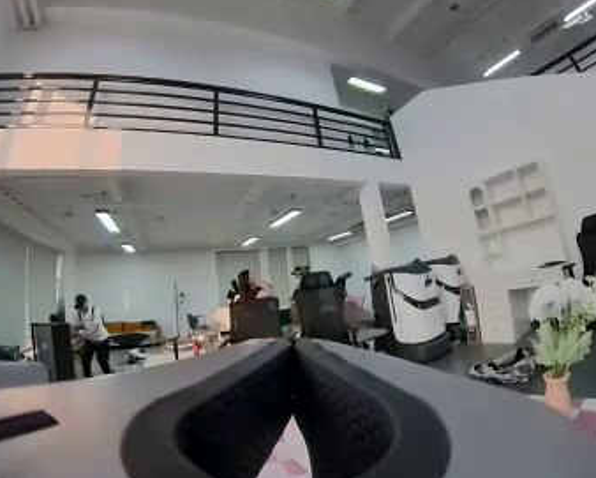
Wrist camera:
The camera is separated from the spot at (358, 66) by 4.53 metres.
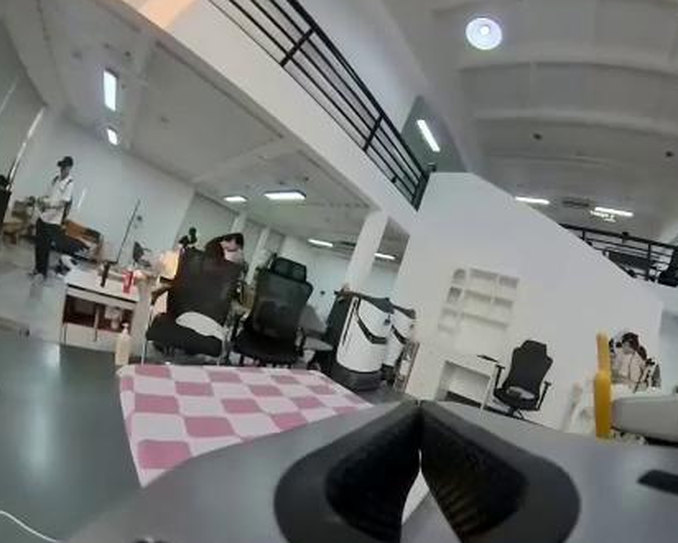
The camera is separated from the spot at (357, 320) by 2.72 metres.
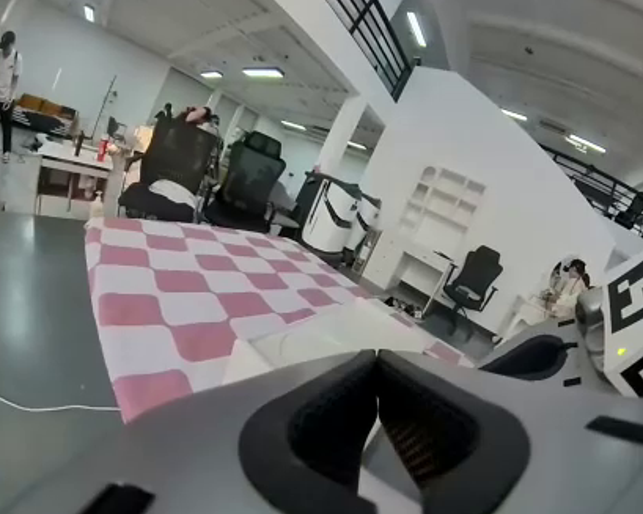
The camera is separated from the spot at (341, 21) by 2.09 metres.
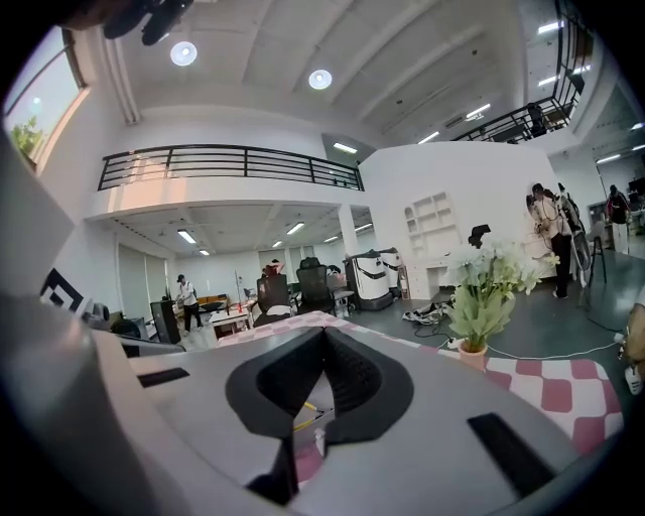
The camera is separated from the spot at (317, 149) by 3.85 metres.
